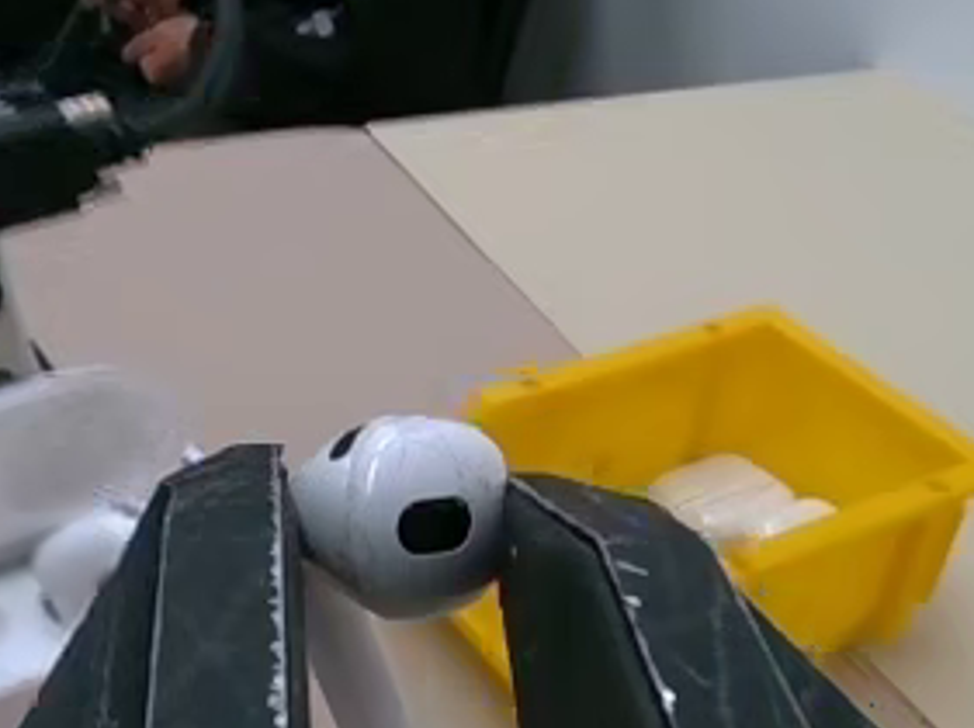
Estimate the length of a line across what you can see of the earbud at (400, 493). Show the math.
Physical size ≈ 1.4 cm
Endpoints: (400, 417), (400, 618)
Size in pixels = 618 - 417 = 201 px
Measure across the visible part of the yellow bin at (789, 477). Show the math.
Physical size ≈ 14.0 cm
Endpoints: (593, 357), (942, 571)
Size in pixels = sqrt((942 - 593)^2 + (571 - 357)^2) = 409 px
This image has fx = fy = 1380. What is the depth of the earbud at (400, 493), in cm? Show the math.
Distance from the camera = focal length * physical size / size in pixels = 1380 * 1.4 / 201 = 9.6 cm
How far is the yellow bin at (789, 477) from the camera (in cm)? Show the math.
Distance from the camera = focal length * physical size / size in pixels = 1380 * 14.0 / 409 = 47.2 cm
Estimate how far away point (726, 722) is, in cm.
6.6
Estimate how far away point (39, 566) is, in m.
0.208
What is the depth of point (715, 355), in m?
0.519
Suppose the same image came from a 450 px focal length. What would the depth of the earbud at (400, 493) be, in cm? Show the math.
Distance from the camera = focal length * physical size / size in pixels = 450 * 1.4 / 201 = 3.1 cm
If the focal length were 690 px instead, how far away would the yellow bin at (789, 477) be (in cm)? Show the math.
Distance from the camera = focal length * physical size / size in pixels = 690 * 14.0 / 409 = 23.6 cm
